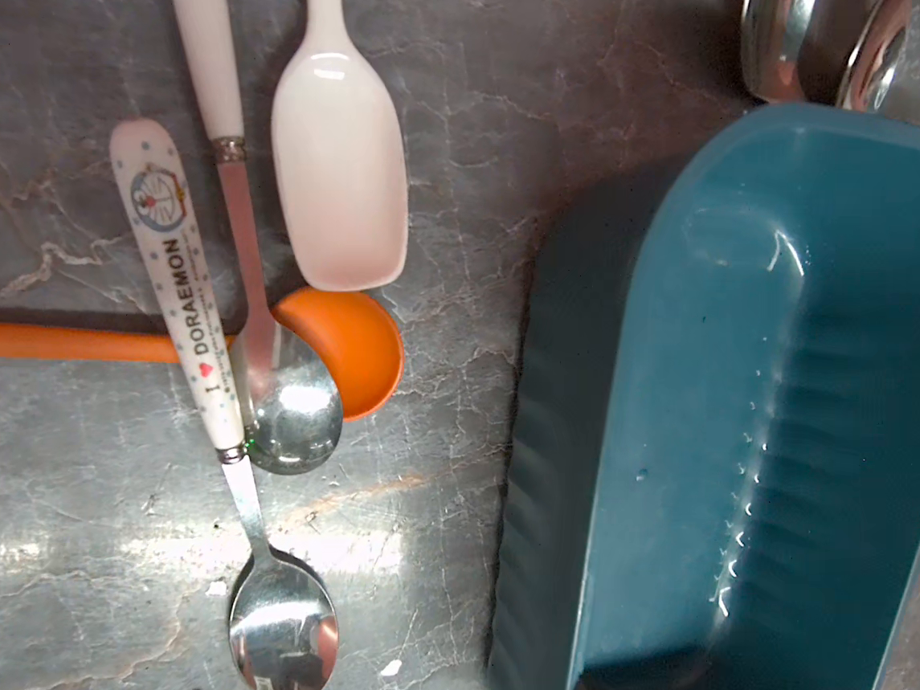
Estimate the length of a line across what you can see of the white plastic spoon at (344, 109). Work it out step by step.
True span ≈ 3.5 cm
Edges: (272, 120), (392, 102)
Apparent span = √((392 − 272)² + (120 − 102)²) = 121 px
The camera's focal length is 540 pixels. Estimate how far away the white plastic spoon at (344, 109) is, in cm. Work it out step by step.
Depth = focal length × true span / apparent span = 540 × 3.5 / 121 = 15.6 cm
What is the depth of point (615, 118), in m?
0.193
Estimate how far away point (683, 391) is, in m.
0.231
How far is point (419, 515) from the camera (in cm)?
20.5
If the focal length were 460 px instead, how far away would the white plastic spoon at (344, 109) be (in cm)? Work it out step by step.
Depth = focal length × true span / apparent span = 460 × 3.5 / 121 = 13.3 cm
